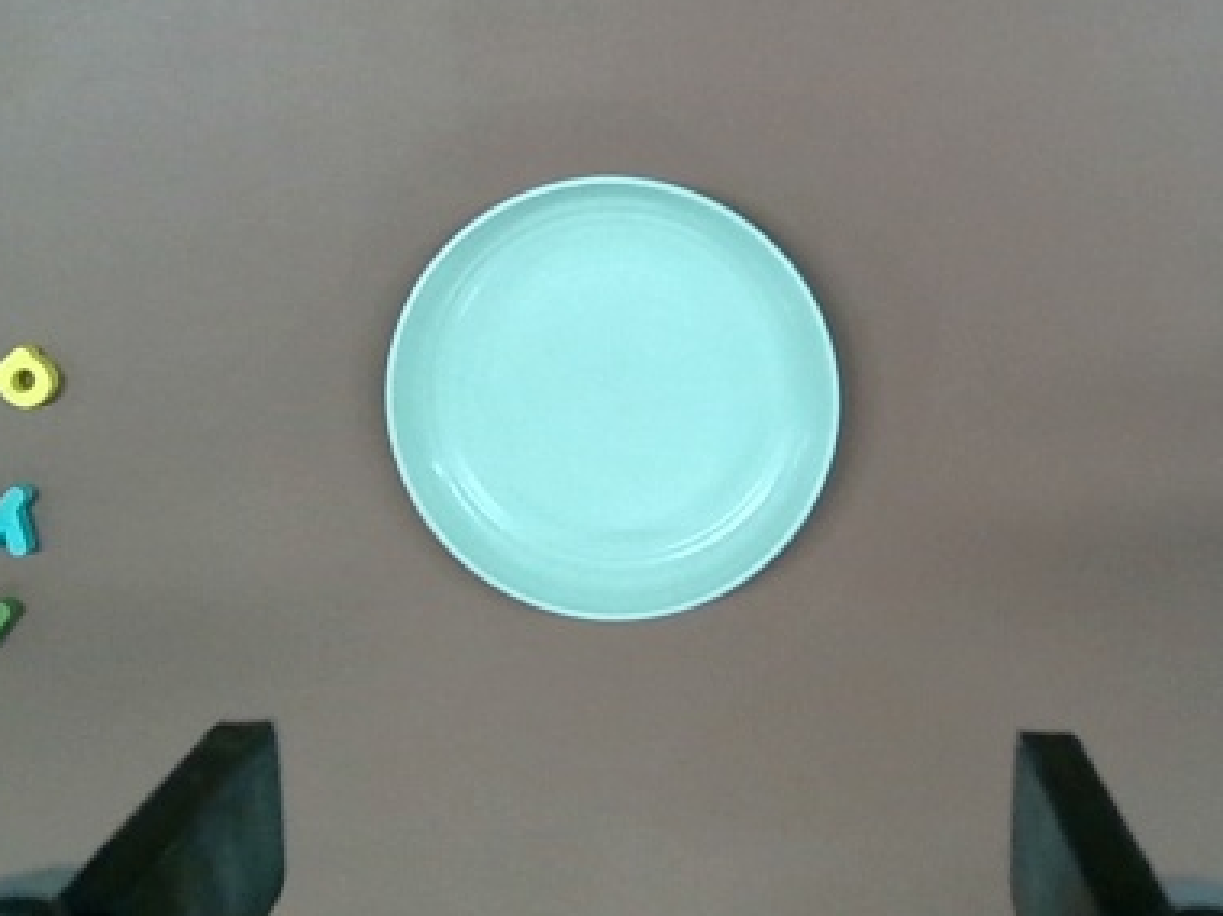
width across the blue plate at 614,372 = 19.8 cm
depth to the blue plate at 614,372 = 56.7 cm
